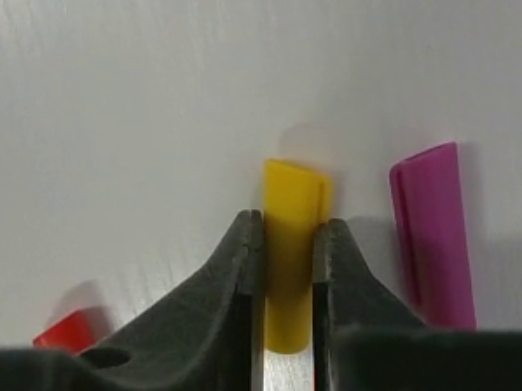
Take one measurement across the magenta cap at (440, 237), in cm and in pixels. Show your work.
Real size ≈ 1.4 cm
Opposite edges: (399, 242), (465, 235)
Size in the image = sqrt((465 - 399)^2 + (242 - 235)^2) = 66 px
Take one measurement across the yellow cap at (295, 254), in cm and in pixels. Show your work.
Real size ≈ 4.2 cm
Opposite edges: (291, 354), (299, 164)
Size in the image = sqrt((299 - 291)^2 + (354 - 164)^2) = 190 px
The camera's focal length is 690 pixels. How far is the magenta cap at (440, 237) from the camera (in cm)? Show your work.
Depth = focal length * real size / size in the image = 690 * 1.4 / 66 = 14.6 cm
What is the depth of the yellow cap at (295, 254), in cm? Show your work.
Depth = focal length * real size / size in the image = 690 * 4.2 / 190 = 15.3 cm
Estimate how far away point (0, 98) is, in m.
0.150
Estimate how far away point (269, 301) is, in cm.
14.8
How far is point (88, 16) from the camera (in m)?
0.146
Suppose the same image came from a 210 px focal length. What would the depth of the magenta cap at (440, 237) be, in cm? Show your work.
Depth = focal length * real size / size in the image = 210 * 1.4 / 66 = 4.5 cm
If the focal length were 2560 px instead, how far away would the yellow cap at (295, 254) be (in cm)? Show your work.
Depth = focal length * real size / size in the image = 2560 * 4.2 / 190 = 56.6 cm
